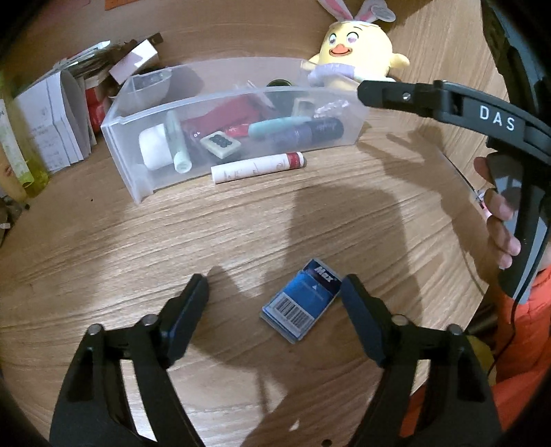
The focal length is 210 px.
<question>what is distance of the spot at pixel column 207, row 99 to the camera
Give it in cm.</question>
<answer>12.1 cm</answer>
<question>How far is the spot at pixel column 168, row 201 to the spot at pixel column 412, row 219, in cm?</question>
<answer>22.4 cm</answer>
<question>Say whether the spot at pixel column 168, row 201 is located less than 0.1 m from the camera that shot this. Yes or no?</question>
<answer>no</answer>
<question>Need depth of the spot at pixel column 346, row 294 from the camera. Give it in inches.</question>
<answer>4.1 in</answer>
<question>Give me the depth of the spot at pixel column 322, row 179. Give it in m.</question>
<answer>0.192 m</answer>
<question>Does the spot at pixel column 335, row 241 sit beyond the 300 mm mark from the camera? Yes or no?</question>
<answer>no</answer>
